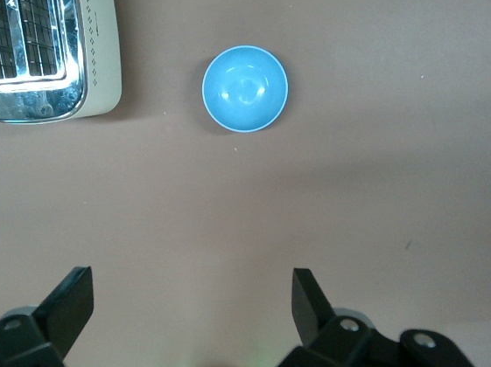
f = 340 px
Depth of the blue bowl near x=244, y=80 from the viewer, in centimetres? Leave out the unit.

56.7

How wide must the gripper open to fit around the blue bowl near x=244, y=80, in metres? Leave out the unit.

0.137

